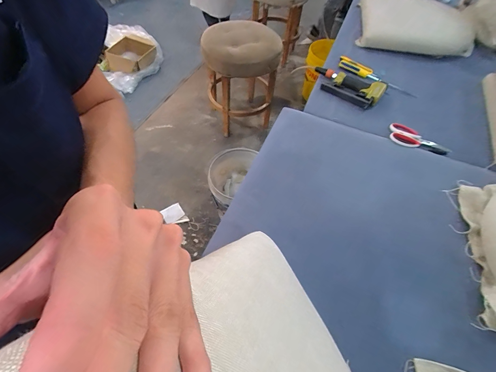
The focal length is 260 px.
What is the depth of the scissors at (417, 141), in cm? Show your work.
Edges: (388, 127), (448, 152)
Physical size across the line of sight ≈ 19.2 cm
Apparent size = √((448 - 388)² + (152 - 127)²) = 65 px
Depth = focal length · physical size / apparent size = 260 · 19.2 / 65 = 76.8 cm
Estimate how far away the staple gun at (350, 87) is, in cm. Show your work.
Edges: (314, 69), (386, 89)
Physical size across the line of sight ≈ 25.7 cm
Apparent size = √((386 - 314)² + (89 - 69)²) = 75 px
Depth = focal length · physical size / apparent size = 260 · 25.7 / 75 = 89.1 cm
